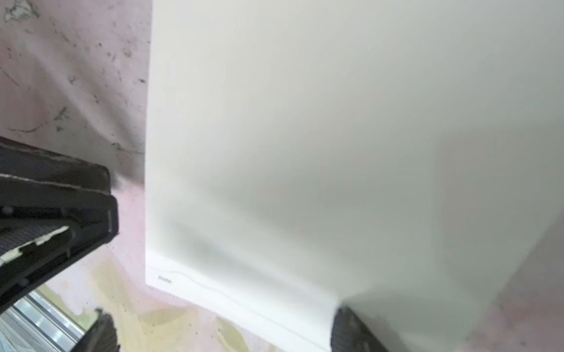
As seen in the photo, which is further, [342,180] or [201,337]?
[201,337]

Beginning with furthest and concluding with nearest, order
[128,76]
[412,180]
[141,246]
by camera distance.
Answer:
[141,246] → [128,76] → [412,180]

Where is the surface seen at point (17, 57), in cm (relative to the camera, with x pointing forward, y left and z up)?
(11.1, 10.5, 4.4)

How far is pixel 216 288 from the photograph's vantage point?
116 millimetres

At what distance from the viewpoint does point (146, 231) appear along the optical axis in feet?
0.427

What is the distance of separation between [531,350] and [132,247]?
13.4cm

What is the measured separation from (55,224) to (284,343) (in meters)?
0.086

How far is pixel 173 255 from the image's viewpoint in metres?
0.119

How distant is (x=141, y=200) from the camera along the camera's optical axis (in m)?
0.124

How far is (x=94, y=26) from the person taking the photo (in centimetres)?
9.5

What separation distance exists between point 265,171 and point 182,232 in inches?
1.59

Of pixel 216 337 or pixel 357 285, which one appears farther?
pixel 216 337

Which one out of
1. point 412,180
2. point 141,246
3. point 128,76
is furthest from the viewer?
point 141,246

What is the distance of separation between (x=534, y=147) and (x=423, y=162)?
0.057ft

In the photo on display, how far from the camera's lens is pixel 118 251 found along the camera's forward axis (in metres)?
0.145

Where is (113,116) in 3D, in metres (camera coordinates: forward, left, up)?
(0.110, 0.061, 0.020)

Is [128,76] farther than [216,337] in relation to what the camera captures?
No

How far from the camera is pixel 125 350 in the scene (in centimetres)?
18.5

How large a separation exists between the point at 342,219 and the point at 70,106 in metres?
0.106

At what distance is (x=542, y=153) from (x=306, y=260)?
0.056 m

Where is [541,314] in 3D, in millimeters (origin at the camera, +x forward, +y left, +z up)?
(95, -60, -30)

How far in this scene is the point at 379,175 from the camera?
80 millimetres

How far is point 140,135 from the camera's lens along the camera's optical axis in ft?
0.359
